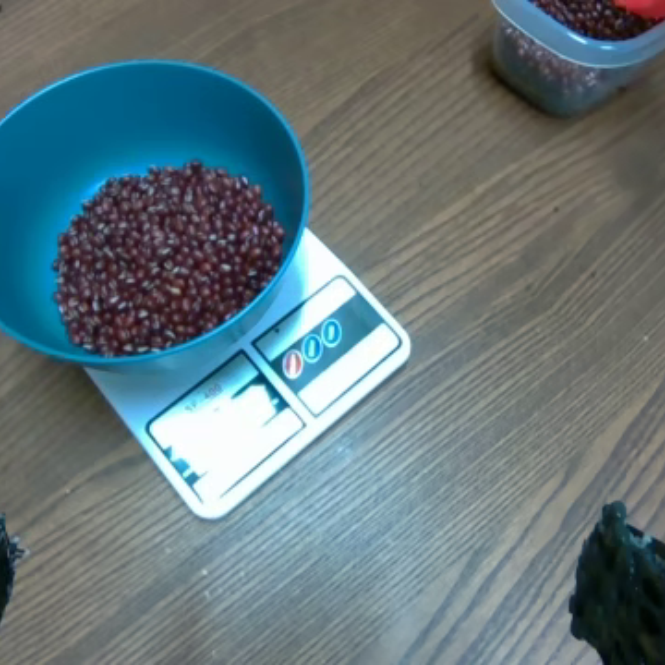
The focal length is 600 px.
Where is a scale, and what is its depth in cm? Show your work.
Location: (224, 418)
Edges: (147, 449), (364, 286)
Size in pixels = sqrt((364 - 147)^2 + (449 - 286)^2) = 271 px
Physical size ≈ 15.1 cm
Distance from the camera = focal length * physical size / size in pixels = 600 * 15.1 / 271 = 33.4 cm
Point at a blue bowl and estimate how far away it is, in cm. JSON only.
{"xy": [139, 113], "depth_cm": 34.2}
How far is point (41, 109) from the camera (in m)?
0.313
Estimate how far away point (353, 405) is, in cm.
34.3
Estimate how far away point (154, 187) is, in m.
0.346
